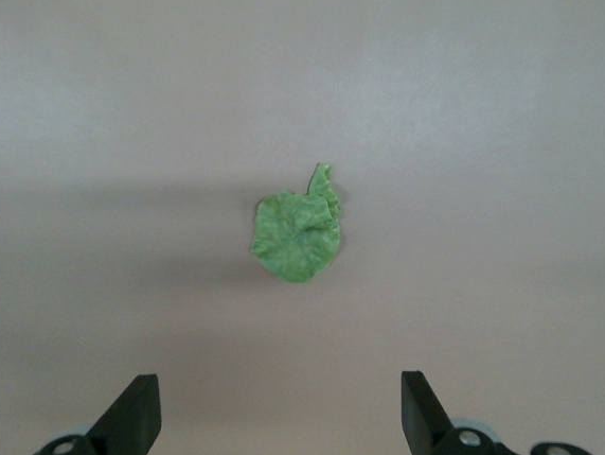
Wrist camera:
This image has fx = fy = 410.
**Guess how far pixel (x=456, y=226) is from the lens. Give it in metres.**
0.472m.

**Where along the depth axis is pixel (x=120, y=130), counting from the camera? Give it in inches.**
18.8in.

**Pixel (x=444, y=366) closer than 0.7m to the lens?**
Yes.

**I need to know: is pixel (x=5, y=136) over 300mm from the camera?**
Yes.

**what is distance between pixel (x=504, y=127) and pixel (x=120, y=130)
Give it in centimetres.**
43.5cm.

